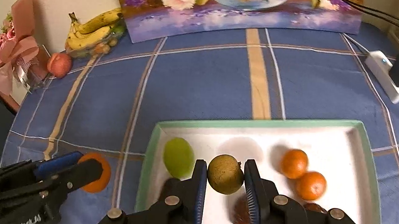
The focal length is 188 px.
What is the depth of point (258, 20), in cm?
37.2
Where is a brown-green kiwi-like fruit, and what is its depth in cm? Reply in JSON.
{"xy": [225, 173], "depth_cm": 11.7}
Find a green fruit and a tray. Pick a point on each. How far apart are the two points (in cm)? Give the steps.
Green fruit: pixel (178, 156), depth ≈ 21.1 cm
Tray: pixel (255, 125), depth ≈ 23.6 cm
Offset in the image plane ≈ 9.9 cm
Depth offset = 23.6 - 21.1 = 2.5 cm
Straight-line distance = √(offset in the image plane² + depth offset²) = √(9.9² + 2.5²) = 10.2 cm
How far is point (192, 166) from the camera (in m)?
0.22
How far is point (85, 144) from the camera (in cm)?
27.3
